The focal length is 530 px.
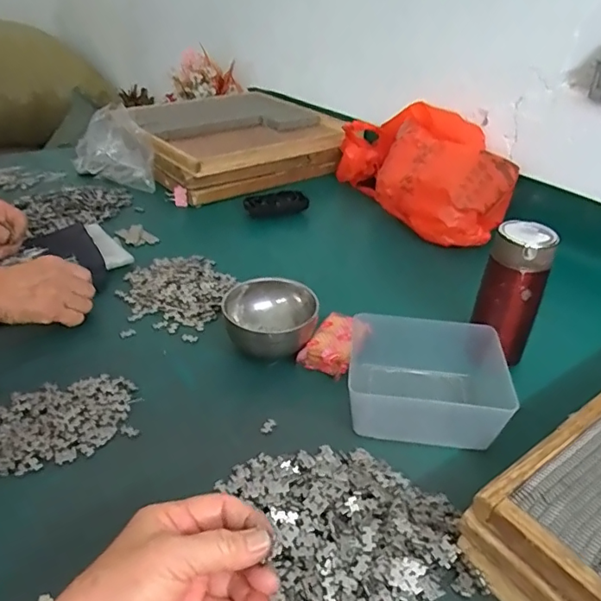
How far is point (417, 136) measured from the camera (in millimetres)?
863

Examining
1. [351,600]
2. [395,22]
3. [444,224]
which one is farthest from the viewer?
[395,22]

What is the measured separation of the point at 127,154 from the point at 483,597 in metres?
0.967

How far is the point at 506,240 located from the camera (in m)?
0.548

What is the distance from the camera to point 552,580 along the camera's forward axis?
34.3cm

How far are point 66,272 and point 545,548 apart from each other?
545 mm

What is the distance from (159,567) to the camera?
27.2 cm

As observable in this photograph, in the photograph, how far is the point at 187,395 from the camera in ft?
1.935

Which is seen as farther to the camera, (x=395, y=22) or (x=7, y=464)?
(x=395, y=22)

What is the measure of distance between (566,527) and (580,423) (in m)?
0.105

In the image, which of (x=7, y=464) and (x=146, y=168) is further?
(x=146, y=168)

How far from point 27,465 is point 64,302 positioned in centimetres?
20.5

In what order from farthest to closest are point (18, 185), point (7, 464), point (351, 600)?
point (18, 185)
point (7, 464)
point (351, 600)

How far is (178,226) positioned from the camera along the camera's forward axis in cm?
93.3

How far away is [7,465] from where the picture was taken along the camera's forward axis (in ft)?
1.548

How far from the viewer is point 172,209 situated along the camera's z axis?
954 millimetres

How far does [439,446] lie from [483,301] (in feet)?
0.563

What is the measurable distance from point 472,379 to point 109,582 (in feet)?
1.410

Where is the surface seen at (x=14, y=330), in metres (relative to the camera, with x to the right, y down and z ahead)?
(-0.325, 0.034, 0.602)

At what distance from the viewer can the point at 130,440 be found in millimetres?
520

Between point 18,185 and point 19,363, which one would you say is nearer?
point 19,363

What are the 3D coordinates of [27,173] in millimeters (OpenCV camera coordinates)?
(-549, -256, 1065)

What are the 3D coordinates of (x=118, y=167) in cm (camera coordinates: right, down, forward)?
(-36.5, -26.7, 106.6)
